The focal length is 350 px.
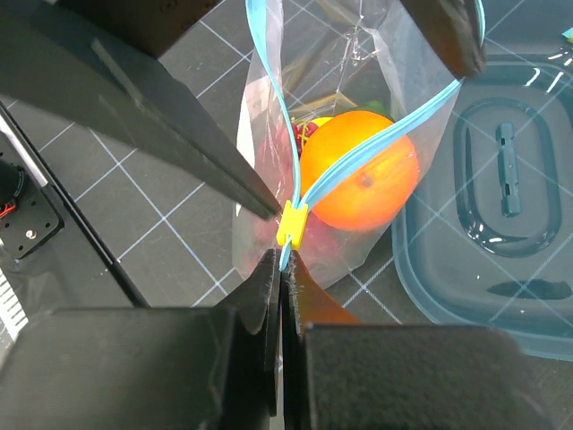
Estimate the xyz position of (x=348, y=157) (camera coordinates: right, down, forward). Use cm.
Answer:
(2.4, -2.2, 13.7)

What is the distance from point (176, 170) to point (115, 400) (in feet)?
1.393

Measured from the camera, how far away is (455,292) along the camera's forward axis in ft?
1.118

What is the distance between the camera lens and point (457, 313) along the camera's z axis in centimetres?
33.5

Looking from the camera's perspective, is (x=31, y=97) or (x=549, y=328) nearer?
(x=31, y=97)

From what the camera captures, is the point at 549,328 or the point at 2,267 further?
the point at 2,267

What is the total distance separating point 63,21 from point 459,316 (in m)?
0.362

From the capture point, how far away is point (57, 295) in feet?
1.304

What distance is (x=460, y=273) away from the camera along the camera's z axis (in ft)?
1.133

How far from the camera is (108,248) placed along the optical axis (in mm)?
411

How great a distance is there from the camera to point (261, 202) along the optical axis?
125mm

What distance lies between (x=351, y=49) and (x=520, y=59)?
0.664 feet

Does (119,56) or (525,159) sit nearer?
(119,56)

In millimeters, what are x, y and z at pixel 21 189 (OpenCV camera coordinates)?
(-336, -32, 438)

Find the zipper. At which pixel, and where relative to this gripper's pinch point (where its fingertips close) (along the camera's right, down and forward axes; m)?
(376, 147), offset (0.039, -0.045, -0.006)

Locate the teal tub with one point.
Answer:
[537, 161]

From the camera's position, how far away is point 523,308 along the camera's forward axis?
327mm

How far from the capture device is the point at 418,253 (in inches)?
14.08
